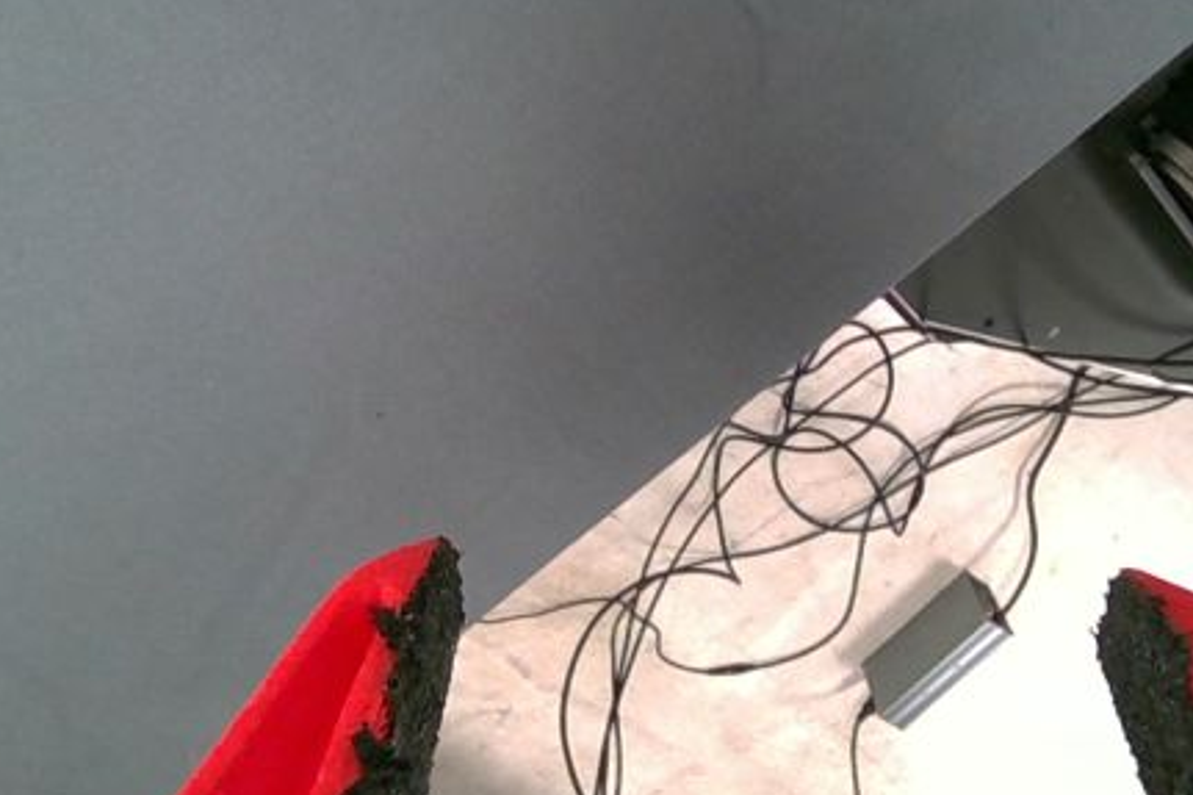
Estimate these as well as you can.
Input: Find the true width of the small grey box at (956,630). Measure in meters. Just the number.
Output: 0.096
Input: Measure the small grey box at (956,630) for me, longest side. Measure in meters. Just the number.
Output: 0.222
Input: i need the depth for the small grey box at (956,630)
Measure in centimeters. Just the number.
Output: 142.8
